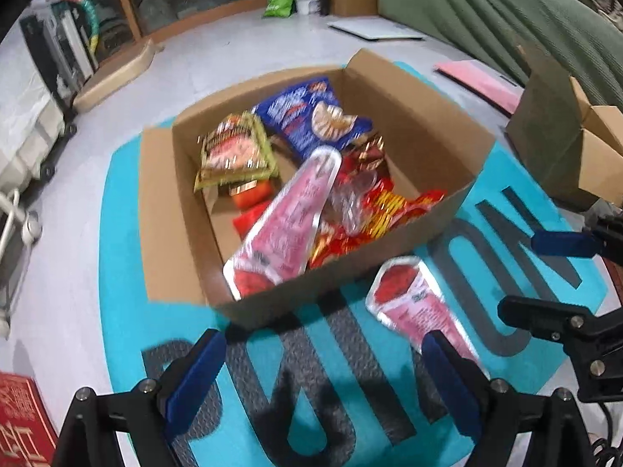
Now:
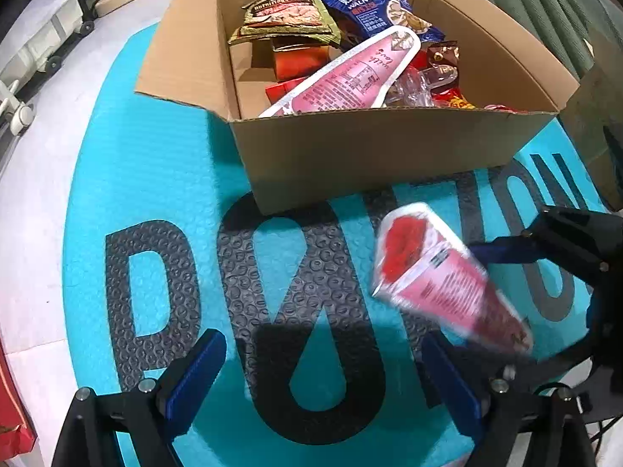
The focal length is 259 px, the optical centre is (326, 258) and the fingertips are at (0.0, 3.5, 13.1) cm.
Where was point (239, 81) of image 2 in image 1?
[212, 214]
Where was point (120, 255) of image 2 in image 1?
[155, 365]
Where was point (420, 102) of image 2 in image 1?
[350, 214]
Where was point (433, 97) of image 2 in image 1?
[362, 202]
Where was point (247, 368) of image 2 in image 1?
[257, 433]
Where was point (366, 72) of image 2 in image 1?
[299, 207]
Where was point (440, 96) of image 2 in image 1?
[370, 197]
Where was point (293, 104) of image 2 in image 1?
[252, 245]
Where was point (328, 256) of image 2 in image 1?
[299, 352]
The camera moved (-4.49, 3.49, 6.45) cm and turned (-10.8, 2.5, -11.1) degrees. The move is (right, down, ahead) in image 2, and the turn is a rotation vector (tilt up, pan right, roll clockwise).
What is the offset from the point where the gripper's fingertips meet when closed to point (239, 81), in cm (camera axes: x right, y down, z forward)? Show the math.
Same point in image 1: (212, 214)
Lens distortion: too large to triangulate
Depth ≈ 18.1 cm
Right of the camera ≈ -7.7 cm
Down from the camera ≈ -15.8 cm
From the fingertips = (right, down, depth) - fingertips = (-7.7, -15.8, 18.1) - (0.0, 3.5, 13.1) = (-7.7, -19.3, 5.0) cm
Is that point where the fingertips would close? no
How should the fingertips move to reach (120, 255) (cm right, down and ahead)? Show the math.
Same point in image 1: (155, 365)
Lens distortion: too large to triangulate
Depth ≈ 14.4 cm
Right of the camera ≈ -14.9 cm
Down from the camera ≈ -0.2 cm
From the fingertips = (right, down, depth) - fingertips = (-14.9, -0.2, 14.4) - (0.0, 3.5, 13.1) = (-14.9, -3.7, 1.3) cm
Is that point where the fingertips would close? no
